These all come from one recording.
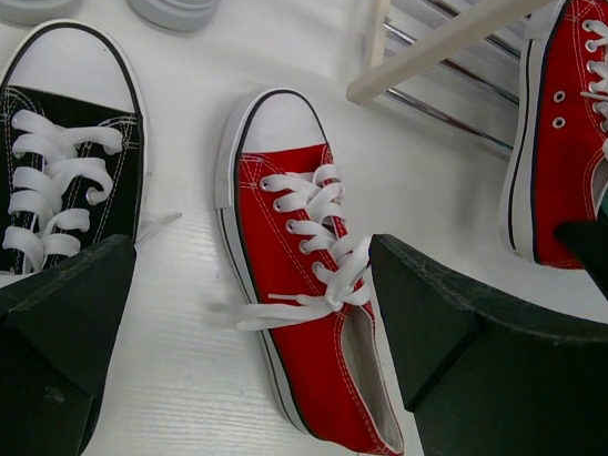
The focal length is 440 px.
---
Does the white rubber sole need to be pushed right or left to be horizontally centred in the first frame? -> right
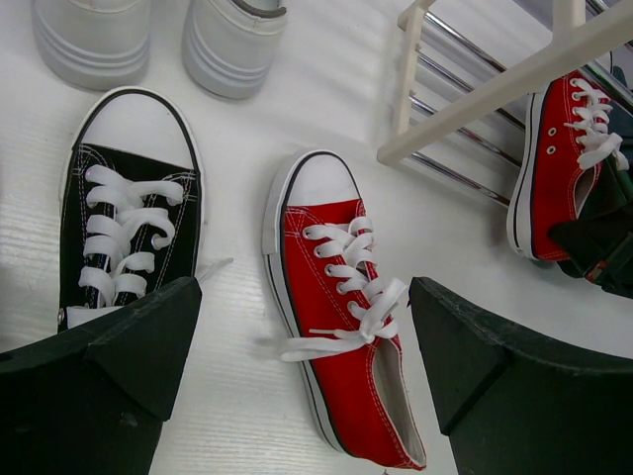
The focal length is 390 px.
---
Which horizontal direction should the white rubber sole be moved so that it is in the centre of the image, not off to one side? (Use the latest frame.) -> right
